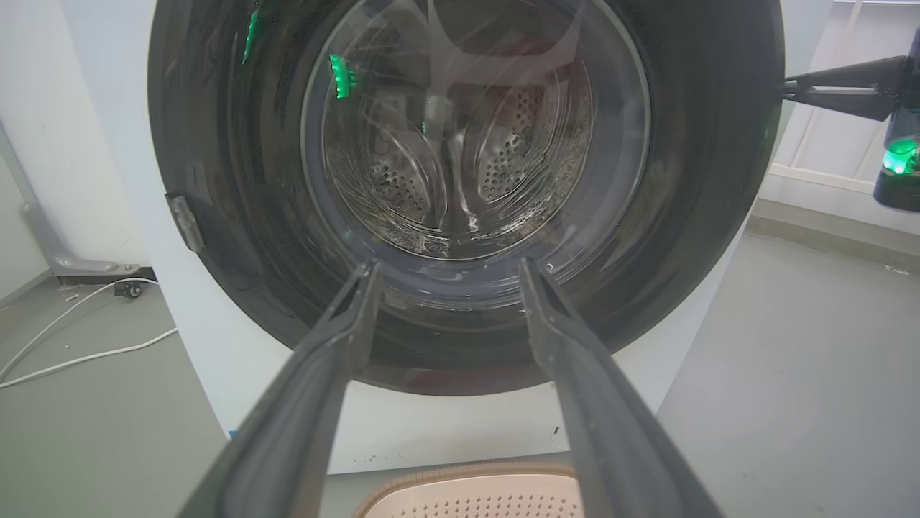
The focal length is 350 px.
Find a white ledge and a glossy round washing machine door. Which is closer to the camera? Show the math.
White ledge: at (811, 178), depth ~ 145.3 cm
Glossy round washing machine door: at (238, 215), depth ~ 28.9 cm
Depths: 28.9 < 145.3
Answer: glossy round washing machine door
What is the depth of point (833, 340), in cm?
83.6
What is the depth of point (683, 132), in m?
0.299
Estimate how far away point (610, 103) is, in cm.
32.4
